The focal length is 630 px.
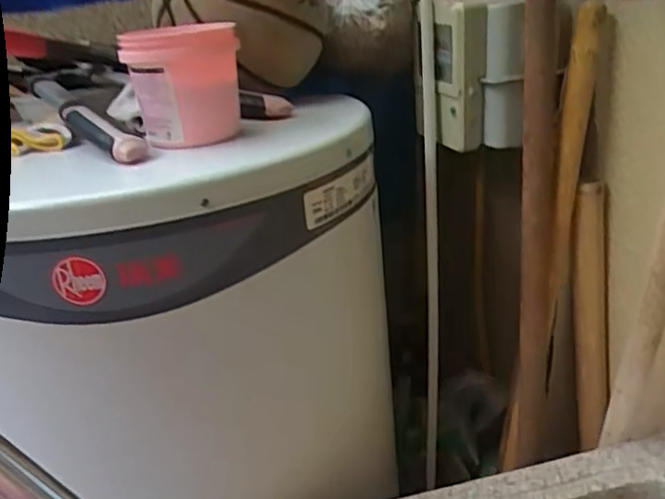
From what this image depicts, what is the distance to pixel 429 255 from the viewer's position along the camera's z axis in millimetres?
1170

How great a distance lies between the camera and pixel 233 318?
596mm

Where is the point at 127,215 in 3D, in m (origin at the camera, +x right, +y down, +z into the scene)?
(-0.176, -0.029, 0.540)

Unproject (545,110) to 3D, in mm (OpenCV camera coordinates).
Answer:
(285, -185, 840)

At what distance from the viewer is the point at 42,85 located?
0.77 m

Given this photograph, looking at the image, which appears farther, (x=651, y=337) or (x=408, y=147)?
(x=408, y=147)

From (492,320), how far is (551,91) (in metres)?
0.47

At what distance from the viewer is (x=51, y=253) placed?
0.55 metres

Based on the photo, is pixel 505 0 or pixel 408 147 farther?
pixel 408 147

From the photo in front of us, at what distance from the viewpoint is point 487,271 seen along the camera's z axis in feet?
3.67

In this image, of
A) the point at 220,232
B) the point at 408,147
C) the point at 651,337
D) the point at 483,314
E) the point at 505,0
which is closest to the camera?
the point at 220,232

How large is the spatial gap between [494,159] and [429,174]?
139mm

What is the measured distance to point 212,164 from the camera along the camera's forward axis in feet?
1.95

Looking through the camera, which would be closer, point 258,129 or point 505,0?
point 258,129

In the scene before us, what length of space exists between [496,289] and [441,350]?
0.586 feet

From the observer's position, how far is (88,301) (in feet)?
1.89

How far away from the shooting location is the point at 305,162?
60.6 cm

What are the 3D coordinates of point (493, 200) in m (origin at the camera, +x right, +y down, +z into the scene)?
(0.257, -0.078, 1.004)

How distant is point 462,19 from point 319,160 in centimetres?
29.1

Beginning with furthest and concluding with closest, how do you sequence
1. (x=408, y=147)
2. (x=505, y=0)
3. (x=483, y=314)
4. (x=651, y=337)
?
(x=483, y=314), (x=408, y=147), (x=505, y=0), (x=651, y=337)

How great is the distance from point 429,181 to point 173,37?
58.7cm

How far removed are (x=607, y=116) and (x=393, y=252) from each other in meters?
0.47

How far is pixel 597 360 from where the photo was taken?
3.018ft
